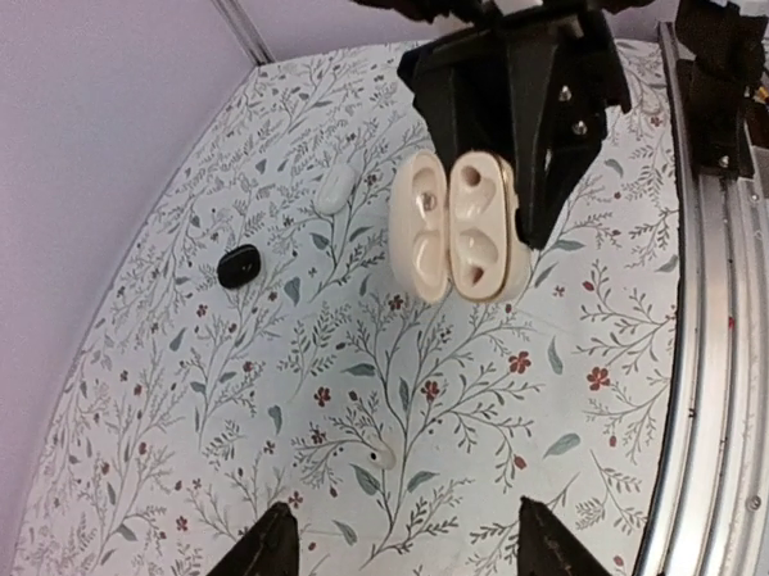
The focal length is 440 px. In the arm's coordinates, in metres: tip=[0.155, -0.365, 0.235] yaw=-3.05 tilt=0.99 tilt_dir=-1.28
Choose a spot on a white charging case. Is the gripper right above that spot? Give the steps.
White charging case: pixel (452, 230)
Going straight down, the gripper lands at: (501, 523)
Error right in the image ~ 0.012 m, after correcting for the viewing angle (in raw pixels, the point is left of the landing spot)
Error up in the image ~ 0.093 m
Image right, in the arm's axes = (cos(yaw), sin(yaw)) = (cos(-3.05), sin(-3.05)) = (-0.996, -0.091)
Image up, in the arm's axes = (-sin(yaw), cos(yaw)) = (0.091, -0.996)
Move = error right * image right + error up * image up = 0.012 * (-0.996, -0.091) + 0.093 * (0.091, -0.996) = (-0.003, -0.094) m
Goal = tip + move = (0.155, -0.365) + (-0.003, -0.094) = (0.152, -0.459) m
Length of the move = sqrt((-0.003)**2 + (-0.094)**2) = 0.094 m
Lined up (within 0.02 m)? 0.094 >= 0.02, so no
